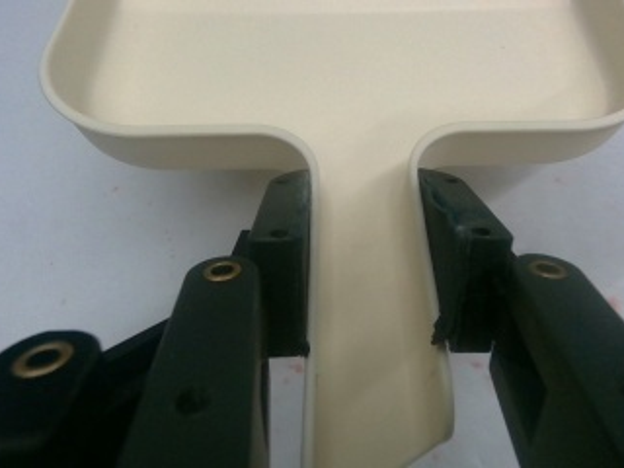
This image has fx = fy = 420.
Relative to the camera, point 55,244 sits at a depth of 7 in.
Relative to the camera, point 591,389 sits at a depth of 2 in.
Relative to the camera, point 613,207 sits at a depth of 6 in.
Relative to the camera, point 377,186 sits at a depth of 4 in.
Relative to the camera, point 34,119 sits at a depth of 9 in.
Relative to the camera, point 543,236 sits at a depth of 6 in.
